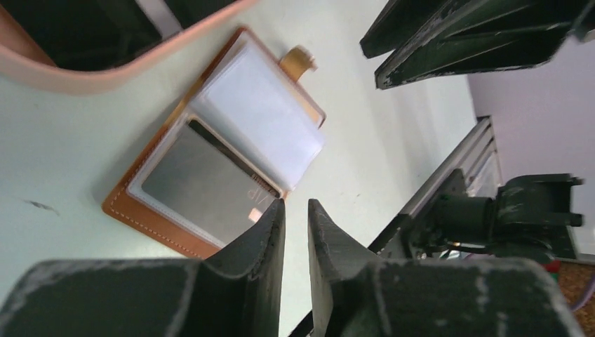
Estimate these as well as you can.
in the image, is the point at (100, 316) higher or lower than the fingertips Lower
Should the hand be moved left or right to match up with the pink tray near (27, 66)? Left
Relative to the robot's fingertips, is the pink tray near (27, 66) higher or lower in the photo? Higher
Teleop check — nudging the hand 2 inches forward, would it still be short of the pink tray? No
